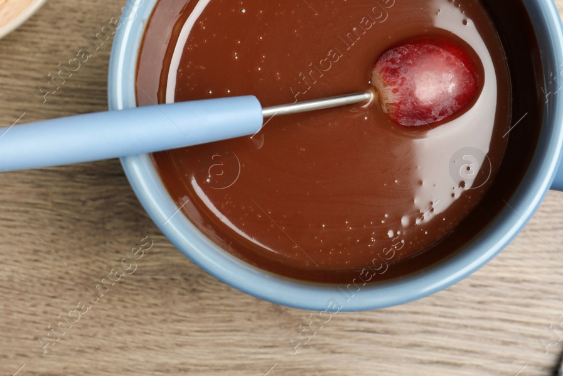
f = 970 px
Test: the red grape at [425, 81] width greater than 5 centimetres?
no
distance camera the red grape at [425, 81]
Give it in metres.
That's 0.24 metres.
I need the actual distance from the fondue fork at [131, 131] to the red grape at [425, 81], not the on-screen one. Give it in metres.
I'd say 0.07 metres.
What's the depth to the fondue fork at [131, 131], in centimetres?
About 21 centimetres.
